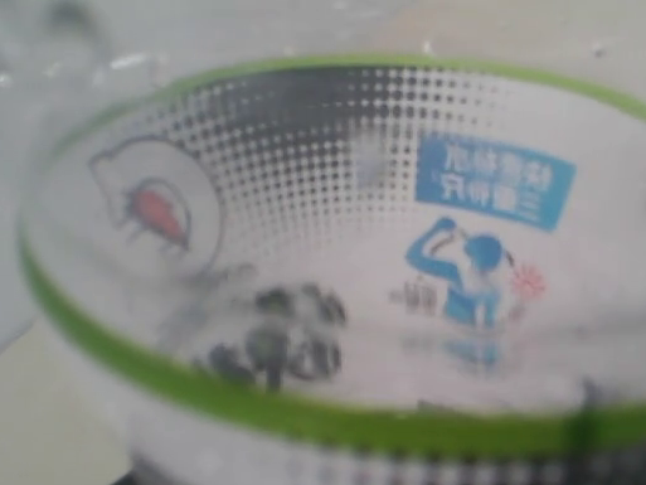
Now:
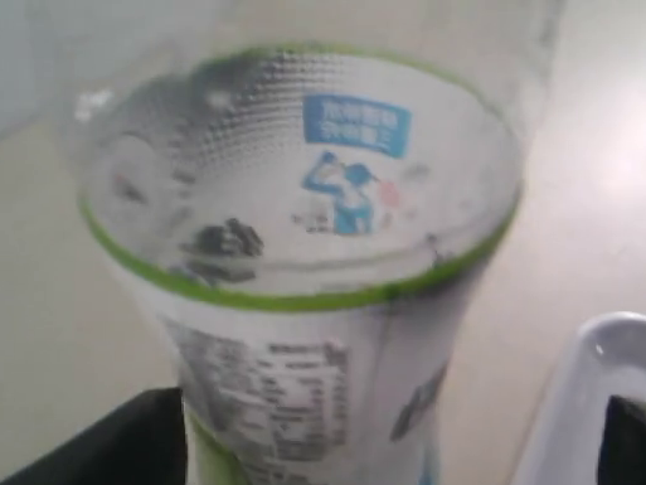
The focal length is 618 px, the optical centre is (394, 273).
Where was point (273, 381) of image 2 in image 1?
moved
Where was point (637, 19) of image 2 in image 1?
out of view
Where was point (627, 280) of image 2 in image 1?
out of view
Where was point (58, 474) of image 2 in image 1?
on the gripper
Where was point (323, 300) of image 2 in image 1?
moved
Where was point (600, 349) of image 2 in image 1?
out of view
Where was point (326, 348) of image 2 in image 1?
moved
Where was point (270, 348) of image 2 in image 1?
moved
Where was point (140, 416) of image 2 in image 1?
on the gripper
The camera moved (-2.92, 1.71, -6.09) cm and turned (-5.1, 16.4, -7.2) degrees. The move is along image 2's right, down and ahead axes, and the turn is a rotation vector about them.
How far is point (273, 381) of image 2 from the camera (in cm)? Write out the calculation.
Same point in image 1: it moved, so can't triangulate
Depth ≈ 9.6 cm
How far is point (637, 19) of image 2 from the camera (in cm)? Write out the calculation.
Same point in image 1: out of view, so can't triangulate
Depth ≈ 50.8 cm
